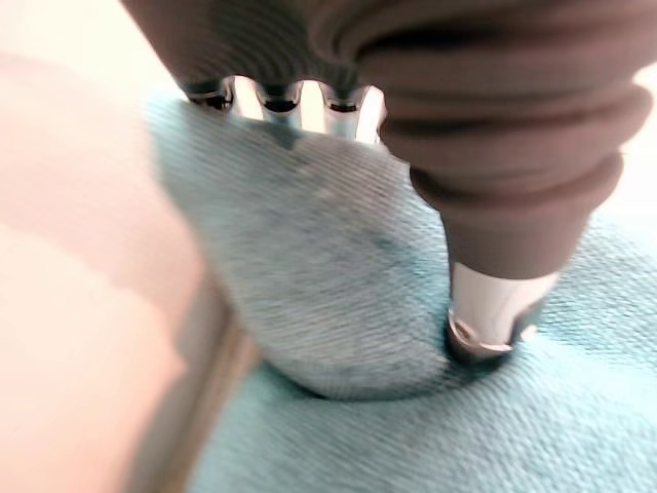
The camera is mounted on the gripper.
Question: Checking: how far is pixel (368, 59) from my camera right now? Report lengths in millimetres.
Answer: Depth: 51 millimetres.

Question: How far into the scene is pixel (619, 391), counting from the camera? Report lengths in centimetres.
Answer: The depth is 7 centimetres.

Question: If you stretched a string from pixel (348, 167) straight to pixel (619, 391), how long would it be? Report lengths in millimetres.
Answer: Roughly 86 millimetres.

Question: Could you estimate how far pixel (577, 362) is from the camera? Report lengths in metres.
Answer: It's roughly 0.08 metres from the lens.

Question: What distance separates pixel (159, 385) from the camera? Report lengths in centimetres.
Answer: Around 12 centimetres.

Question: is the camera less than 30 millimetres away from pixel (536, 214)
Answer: nope

